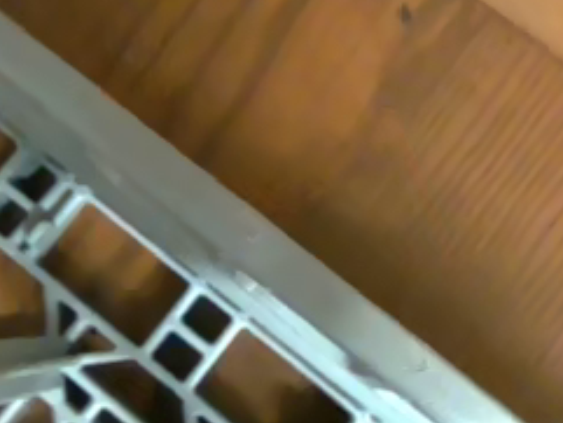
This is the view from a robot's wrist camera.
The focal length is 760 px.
From the camera's viewpoint, the closer of the surface at 171,255 and the surface at 524,246 is the surface at 171,255.
The vector from the surface at 146,216 to the surface at 89,52 has a length of 3.2 in.
Between the surface at 146,216 and the surface at 491,150, the nearer to the camera turns out to be the surface at 146,216.
Straight-line distance, the surface at 269,68 to the surface at 508,143: 3.2 in.
